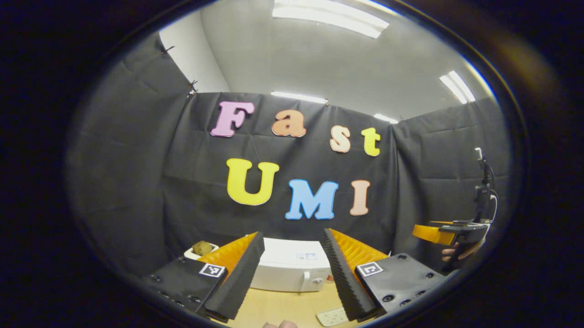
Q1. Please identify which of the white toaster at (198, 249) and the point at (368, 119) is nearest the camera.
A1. The white toaster at (198, 249) sits closer.

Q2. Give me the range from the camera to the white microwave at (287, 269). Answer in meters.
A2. The depth is 0.453 meters.

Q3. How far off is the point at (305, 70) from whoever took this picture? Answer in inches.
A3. Depth: 76.1 inches.

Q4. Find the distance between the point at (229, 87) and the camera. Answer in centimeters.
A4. It's roughly 253.2 centimeters from the lens.

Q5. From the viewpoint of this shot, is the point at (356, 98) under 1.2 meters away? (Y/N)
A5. N

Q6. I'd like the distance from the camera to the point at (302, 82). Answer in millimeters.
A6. About 2277 millimeters from the camera.

